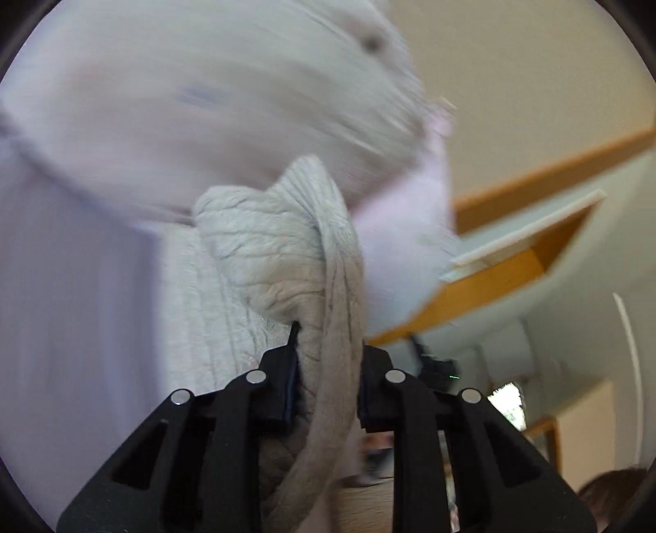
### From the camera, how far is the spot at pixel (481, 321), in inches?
about 106.4 inches

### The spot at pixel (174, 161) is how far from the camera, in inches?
about 5.6 inches

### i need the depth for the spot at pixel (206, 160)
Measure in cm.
about 15.7 centimeters

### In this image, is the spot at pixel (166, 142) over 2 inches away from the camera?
yes

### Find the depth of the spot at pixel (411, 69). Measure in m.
about 0.188 meters

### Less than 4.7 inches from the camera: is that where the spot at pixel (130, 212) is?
no

